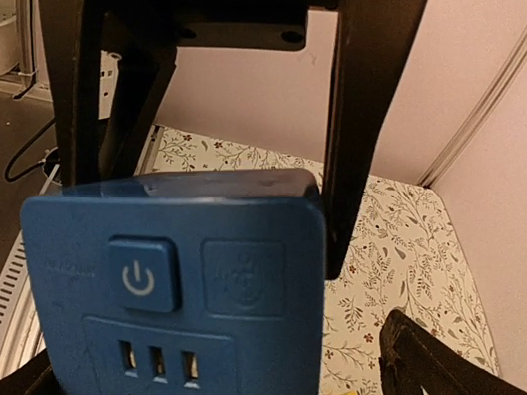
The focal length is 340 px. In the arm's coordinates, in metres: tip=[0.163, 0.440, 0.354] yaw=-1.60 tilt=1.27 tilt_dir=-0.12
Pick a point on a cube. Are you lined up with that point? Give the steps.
Cube: at (177, 294)
Going straight down, the gripper lands at: (241, 337)
Gap right in the picture ≈ -0.024 m
Gap up in the picture ≈ -0.009 m, ignoring height (the point only appears above the landing spot because of the viewpoint)
Picture right, in the arm's axes = (cos(yaw), sin(yaw)) = (cos(-1.60), sin(-1.60)) = (-0.029, -1.000)
Picture up, in the arm's axes = (-sin(yaw), cos(yaw)) = (1.000, -0.029)
Move = gap right · picture right + gap up · picture up = -0.024 · (-0.029, -1.000) + (-0.009) · (1.000, -0.029) = (-0.008, 0.024) m
Goal = tip + move = (0.163, 0.440) + (-0.008, 0.024) = (0.155, 0.464) m
Length of the move = √((-0.008)² + 0.024²) = 0.025 m
Lined up (within 0.02 m)? 0.025 ≥ 0.02, so no
